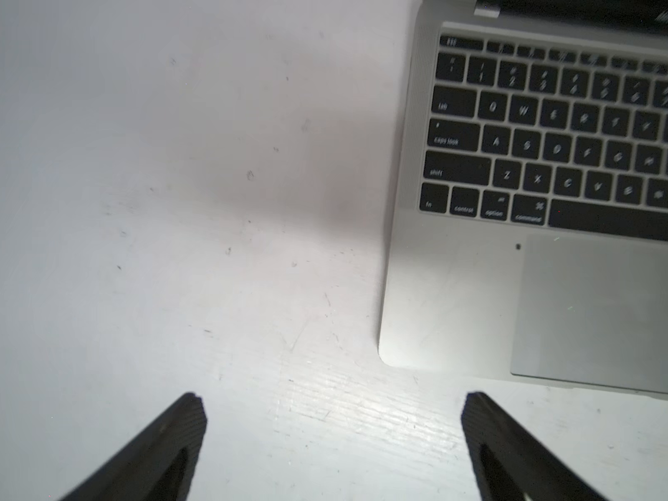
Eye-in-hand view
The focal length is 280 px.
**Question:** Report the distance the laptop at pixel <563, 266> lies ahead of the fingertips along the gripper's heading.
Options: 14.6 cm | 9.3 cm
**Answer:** 9.3 cm

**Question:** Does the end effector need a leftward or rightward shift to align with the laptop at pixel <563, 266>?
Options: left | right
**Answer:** right

